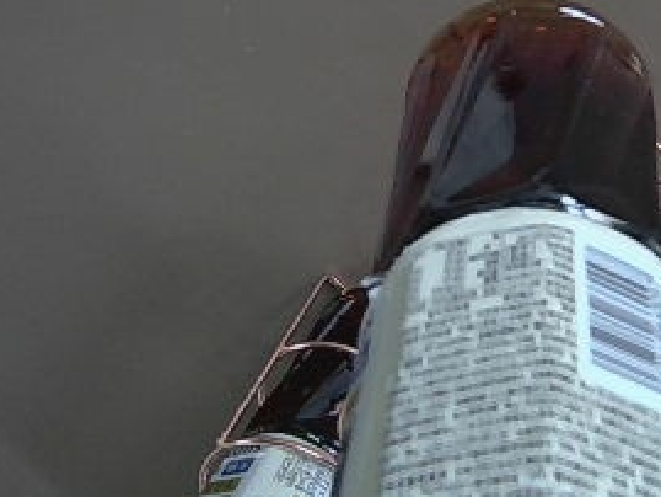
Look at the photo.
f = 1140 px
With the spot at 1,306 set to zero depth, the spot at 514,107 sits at -386 mm.
